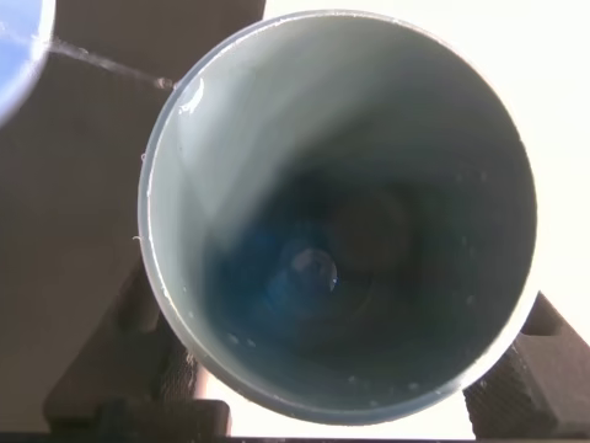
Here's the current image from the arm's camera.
Input: Can you tell how far point <75, 54> is from the camera? No need to be exact.
Output: 210 millimeters
Input: How far away from the viewer does point <479, 119> sit? No need to be exact.
Output: 80 millimeters
Input: I wonder if point <467, 97> is further away from the camera than point <30, 142>. Write 1 for yes and 0 for no.
Output: 0
Input: Point <148, 46> closer than 100 millimeters to the lens? Write 1 for yes and 0 for no.
Output: 0
Input: Point <305, 107> is how far from the camera? No need to be exact.
Output: 100 millimeters
Input: I'd like the distance from the camera to point <446, 220>. No need to be exact.
Output: 105 millimeters
